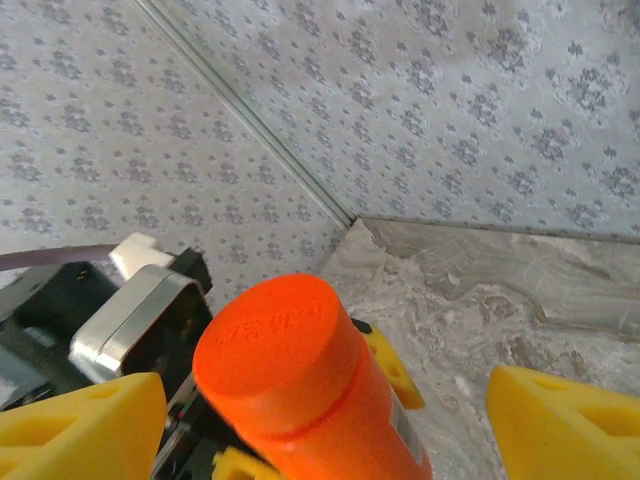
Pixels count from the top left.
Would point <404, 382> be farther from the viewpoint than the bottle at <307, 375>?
yes
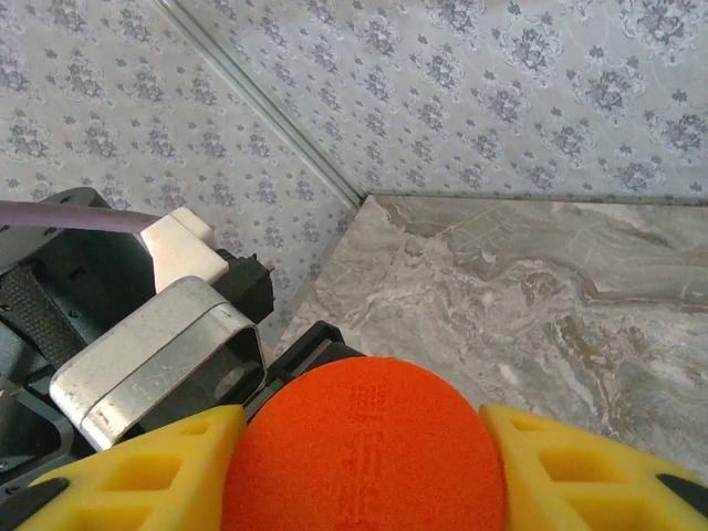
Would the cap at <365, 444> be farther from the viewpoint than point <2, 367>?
no
